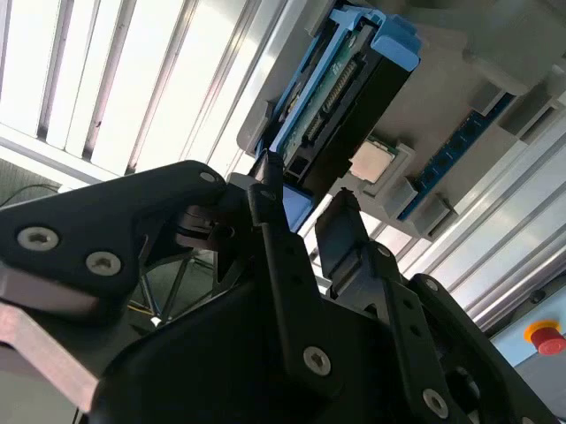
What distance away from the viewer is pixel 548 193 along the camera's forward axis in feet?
1.07

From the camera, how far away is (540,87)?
264 mm

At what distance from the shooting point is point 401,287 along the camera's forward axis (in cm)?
10.0

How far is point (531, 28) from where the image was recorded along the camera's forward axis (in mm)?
127

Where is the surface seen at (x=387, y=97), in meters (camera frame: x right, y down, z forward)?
(0.041, -0.043, 0.133)

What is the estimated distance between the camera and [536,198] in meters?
0.33

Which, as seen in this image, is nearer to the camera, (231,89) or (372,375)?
(372,375)

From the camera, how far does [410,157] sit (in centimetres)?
29.2

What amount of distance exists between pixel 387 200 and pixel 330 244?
0.662 feet

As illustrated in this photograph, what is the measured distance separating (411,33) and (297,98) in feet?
0.27

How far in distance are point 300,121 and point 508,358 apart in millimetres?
405

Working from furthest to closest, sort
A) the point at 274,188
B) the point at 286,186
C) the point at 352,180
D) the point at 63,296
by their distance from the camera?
the point at 352,180 > the point at 286,186 > the point at 274,188 > the point at 63,296

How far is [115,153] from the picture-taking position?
31.7 centimetres

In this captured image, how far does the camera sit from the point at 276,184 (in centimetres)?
12.6

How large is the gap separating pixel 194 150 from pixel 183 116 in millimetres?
32

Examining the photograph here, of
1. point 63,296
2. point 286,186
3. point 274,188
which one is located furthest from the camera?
point 286,186

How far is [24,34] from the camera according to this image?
0.874 feet

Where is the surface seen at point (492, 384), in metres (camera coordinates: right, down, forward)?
(0.053, 0.044, 0.087)

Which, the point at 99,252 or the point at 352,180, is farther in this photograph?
the point at 352,180

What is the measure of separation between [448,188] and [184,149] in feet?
0.79

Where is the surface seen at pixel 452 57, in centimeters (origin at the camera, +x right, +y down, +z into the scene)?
(12.8, -11.4, 25.9)

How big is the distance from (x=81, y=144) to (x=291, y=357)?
0.32 meters

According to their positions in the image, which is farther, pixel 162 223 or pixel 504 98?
pixel 504 98
